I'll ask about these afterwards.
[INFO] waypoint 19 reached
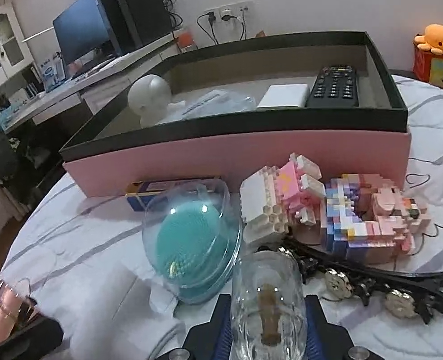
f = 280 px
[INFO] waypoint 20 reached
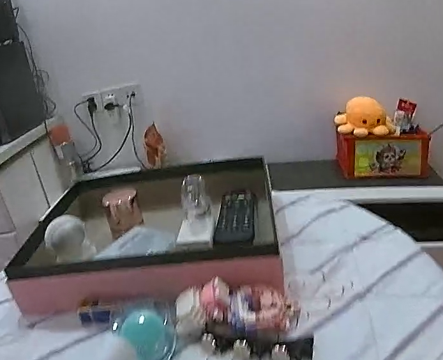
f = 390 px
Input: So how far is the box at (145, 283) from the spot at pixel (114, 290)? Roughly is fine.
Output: 0.03 m
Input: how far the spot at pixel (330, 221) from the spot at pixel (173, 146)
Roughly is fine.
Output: 1.20 m
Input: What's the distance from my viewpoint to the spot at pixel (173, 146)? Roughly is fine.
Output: 1.61 m
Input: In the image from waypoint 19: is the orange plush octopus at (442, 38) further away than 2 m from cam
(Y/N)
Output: N
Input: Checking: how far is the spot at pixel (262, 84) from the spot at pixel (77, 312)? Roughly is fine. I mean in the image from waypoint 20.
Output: 1.28 m
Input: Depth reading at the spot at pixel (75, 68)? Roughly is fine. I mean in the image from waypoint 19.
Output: 1.71 m
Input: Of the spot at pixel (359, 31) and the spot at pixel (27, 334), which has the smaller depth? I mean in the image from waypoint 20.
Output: the spot at pixel (27, 334)
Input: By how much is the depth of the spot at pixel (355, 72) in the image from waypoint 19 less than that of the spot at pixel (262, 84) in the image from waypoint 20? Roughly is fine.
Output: 1.20 m
